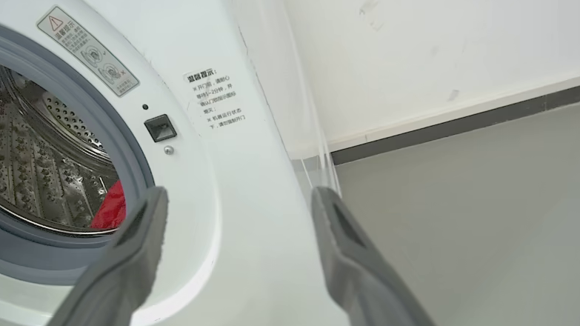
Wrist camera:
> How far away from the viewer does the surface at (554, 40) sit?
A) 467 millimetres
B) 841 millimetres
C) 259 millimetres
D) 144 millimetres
B)
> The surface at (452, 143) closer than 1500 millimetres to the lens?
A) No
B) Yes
B)
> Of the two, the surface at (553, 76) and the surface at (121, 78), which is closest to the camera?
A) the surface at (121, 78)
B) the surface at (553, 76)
A)
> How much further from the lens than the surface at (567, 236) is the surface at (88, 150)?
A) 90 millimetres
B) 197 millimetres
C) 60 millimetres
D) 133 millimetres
D)
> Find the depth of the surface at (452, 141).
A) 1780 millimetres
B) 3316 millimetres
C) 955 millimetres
C)
